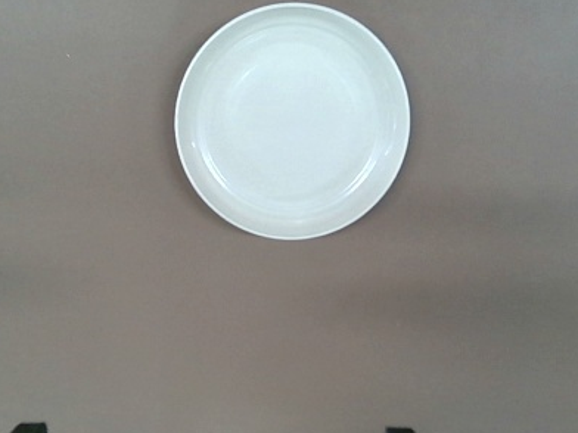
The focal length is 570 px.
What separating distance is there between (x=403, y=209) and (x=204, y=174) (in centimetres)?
18.5

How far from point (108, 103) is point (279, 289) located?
231mm

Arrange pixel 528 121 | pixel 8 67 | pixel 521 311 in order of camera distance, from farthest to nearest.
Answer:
pixel 521 311, pixel 528 121, pixel 8 67

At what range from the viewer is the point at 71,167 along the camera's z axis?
0.51 meters

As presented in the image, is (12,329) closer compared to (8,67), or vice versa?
(8,67)

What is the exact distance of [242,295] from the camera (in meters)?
0.55

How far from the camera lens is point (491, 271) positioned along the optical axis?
551mm

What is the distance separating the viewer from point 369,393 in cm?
57.9

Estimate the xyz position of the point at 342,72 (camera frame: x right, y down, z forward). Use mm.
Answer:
(45, -122, 491)

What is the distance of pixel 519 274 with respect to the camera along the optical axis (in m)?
0.55

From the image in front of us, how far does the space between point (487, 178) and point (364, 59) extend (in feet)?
0.52

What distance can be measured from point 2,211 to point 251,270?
0.782ft

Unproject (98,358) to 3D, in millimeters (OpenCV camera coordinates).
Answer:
(-192, 143, 558)

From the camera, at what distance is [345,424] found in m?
0.59

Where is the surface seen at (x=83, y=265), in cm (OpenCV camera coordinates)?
(-19.6, 4.7, 53.2)

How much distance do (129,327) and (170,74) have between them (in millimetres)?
246

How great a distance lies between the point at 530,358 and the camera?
22.68 inches

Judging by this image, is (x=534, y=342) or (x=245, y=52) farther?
(x=534, y=342)

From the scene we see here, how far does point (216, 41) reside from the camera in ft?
1.53

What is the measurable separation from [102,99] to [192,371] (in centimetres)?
27.7

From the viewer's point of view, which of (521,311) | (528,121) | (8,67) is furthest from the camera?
(521,311)

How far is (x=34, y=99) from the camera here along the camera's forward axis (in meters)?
0.49
